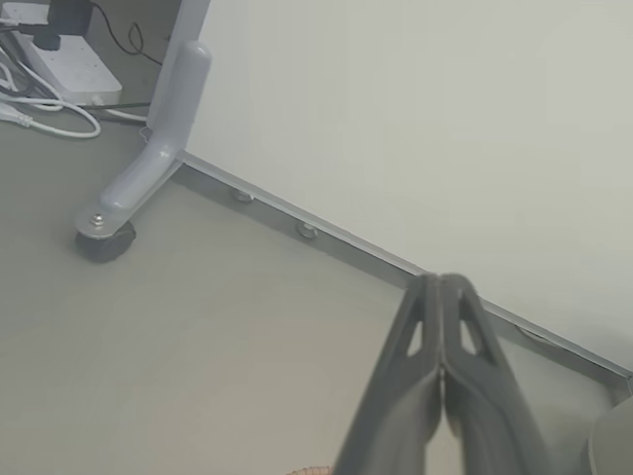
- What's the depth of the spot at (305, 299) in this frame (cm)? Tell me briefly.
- Seen from the camera, the spot at (305, 299) lies at a depth of 80.2 centimetres.
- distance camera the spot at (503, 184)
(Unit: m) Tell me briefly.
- The z-distance from the camera to the spot at (503, 184) is 0.702 metres.
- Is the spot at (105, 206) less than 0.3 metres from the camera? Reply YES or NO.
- NO
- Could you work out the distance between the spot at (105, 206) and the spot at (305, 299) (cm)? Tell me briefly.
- The straight-line distance between the spot at (105, 206) and the spot at (305, 299) is 29.2 centimetres.
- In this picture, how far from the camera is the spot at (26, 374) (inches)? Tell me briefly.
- In this image, the depth of the spot at (26, 374) is roughly 23.4 inches.
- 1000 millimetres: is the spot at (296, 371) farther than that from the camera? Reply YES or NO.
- NO
